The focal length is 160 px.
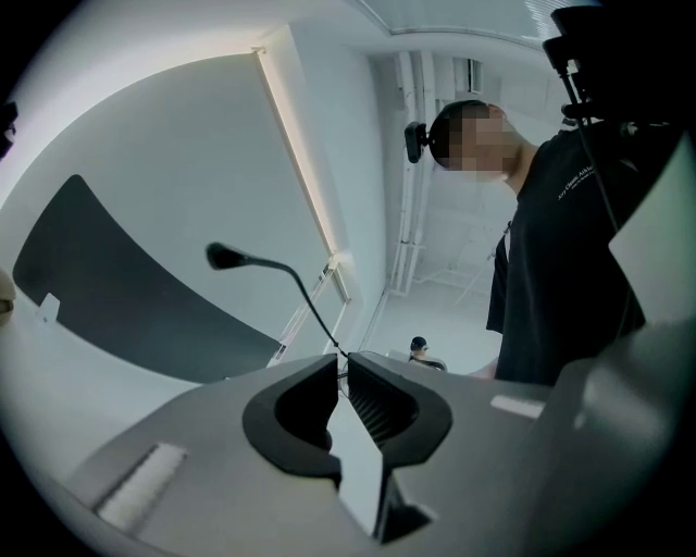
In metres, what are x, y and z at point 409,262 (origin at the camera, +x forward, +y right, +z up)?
(2.259, 0.873, 0.213)

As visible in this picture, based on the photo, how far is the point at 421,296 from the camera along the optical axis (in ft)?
8.419

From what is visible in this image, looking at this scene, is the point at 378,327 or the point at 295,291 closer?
the point at 295,291

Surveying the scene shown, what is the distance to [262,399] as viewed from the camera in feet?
0.163

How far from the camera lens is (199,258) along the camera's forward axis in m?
0.455

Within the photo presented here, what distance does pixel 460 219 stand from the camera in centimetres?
183.9

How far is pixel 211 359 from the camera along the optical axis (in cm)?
41.6

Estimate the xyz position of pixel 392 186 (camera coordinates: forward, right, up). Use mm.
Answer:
(1715, 503, 1046)

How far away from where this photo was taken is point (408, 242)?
205.1 cm

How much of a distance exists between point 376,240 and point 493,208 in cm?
157.3

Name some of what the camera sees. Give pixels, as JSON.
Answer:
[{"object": "dark shirt", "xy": [564, 251]}]

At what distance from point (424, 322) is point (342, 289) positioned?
5.118 feet

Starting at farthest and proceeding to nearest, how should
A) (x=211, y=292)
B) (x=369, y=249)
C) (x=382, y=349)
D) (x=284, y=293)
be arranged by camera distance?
(x=382, y=349) > (x=369, y=249) > (x=284, y=293) > (x=211, y=292)

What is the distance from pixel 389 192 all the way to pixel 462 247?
4.432ft

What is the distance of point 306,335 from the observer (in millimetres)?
1162

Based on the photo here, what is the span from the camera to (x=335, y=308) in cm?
151.4

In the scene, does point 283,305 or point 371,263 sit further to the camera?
point 371,263

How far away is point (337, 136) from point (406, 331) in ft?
7.881
